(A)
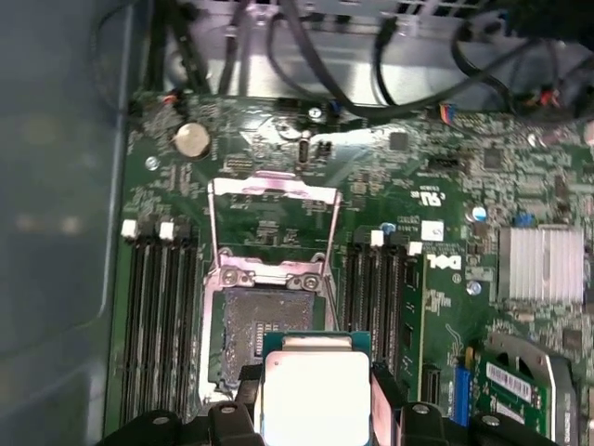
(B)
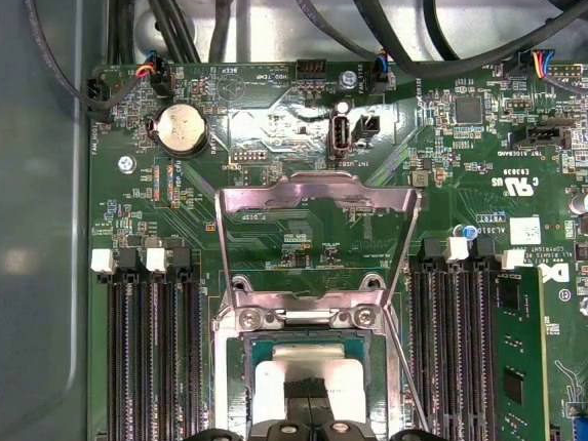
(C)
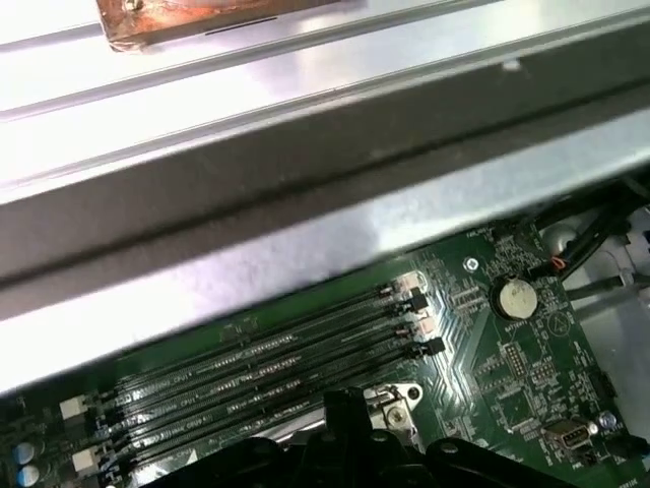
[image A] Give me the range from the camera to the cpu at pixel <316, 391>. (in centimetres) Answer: Roughly 14.1 centimetres.
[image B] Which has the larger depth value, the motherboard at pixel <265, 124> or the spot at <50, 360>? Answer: The motherboard at pixel <265, 124>.
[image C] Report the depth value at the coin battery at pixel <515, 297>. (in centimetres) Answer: Roughly 19.8 centimetres.
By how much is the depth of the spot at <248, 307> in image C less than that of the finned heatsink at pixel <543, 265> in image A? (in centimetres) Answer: 16.5 centimetres.
